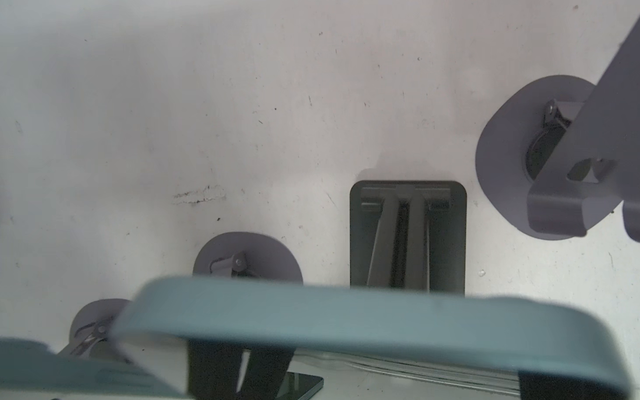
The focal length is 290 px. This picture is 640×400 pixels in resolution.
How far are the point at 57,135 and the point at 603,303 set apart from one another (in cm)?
38.5

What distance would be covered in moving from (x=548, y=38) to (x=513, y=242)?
0.11 m

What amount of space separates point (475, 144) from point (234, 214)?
0.16 m

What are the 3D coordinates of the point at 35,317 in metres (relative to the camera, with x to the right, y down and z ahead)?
(-0.216, 0.085, 0.279)

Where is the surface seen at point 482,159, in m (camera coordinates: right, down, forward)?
(0.096, -0.022, 0.158)

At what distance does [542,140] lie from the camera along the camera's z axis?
0.14m

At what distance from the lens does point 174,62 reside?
226 millimetres

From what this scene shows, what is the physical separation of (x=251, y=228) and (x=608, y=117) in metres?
0.19

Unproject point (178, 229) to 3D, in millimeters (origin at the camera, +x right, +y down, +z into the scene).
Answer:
(-96, 20, 232)

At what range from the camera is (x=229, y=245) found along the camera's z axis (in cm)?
21.8

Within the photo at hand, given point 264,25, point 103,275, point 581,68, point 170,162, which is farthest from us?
point 103,275

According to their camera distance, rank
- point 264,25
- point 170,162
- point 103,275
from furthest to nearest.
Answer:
1. point 103,275
2. point 170,162
3. point 264,25

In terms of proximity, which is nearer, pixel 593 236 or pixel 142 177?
pixel 593 236

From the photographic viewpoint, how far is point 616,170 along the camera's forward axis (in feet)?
0.27

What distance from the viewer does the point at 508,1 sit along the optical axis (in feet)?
0.49

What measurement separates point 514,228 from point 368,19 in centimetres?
14.8

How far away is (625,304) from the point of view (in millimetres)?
136

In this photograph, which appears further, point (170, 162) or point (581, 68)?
point (170, 162)

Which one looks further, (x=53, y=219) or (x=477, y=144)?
(x=53, y=219)

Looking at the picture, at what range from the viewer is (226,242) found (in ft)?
0.72

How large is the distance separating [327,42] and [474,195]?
0.13 metres

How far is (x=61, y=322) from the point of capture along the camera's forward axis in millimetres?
271

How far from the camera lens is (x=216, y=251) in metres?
0.22
